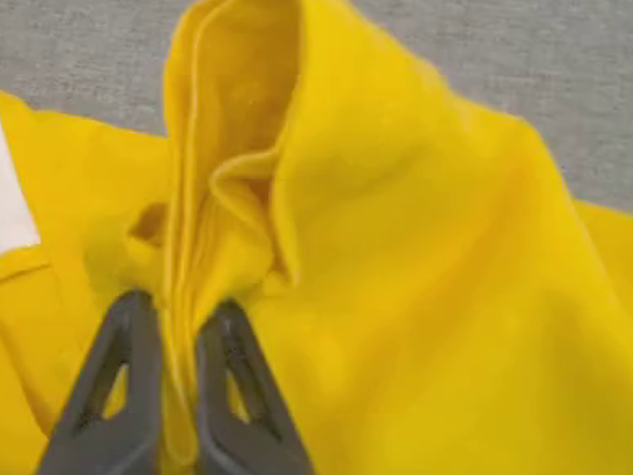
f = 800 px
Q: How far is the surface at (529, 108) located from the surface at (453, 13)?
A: 3.4 centimetres.
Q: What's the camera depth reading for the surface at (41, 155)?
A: 21.0 centimetres.
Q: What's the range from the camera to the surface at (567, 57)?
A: 21.6 centimetres.
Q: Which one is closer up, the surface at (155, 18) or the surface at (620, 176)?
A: The surface at (620, 176).
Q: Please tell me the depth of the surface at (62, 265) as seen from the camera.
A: 20.1 centimetres.
